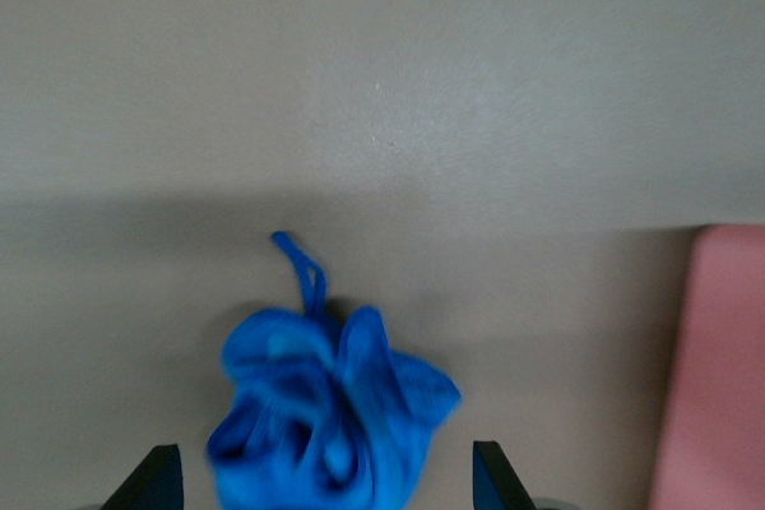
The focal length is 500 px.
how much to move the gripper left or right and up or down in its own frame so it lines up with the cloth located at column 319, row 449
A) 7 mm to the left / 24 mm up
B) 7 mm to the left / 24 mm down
B
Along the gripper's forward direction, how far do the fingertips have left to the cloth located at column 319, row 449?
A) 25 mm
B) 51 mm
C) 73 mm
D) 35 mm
B
